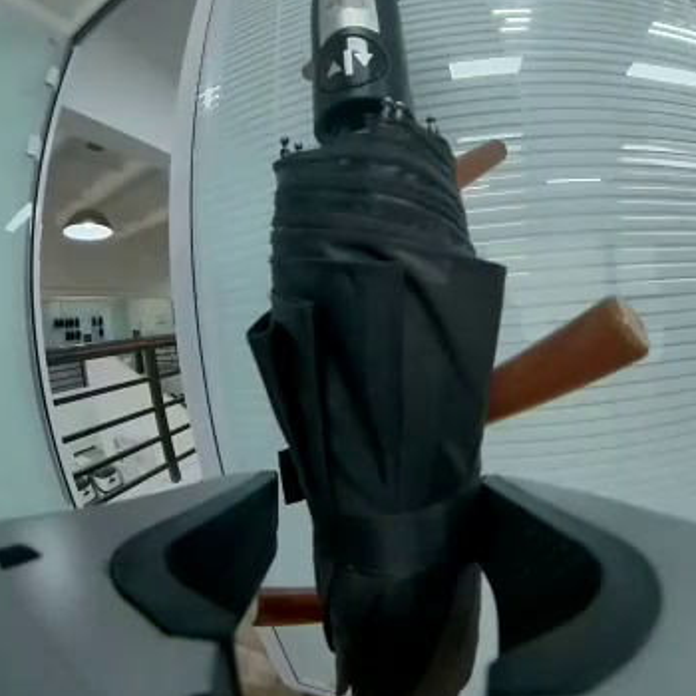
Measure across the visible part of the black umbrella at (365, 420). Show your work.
Real span ~ 5.9 cm
Opposite edges: (277, 414), (481, 429)
Span in pixels = sqrt((481 - 277)**2 + (429 - 414)**2) = 205 px
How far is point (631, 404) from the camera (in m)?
0.315
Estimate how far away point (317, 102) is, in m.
0.094
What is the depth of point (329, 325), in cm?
7.3
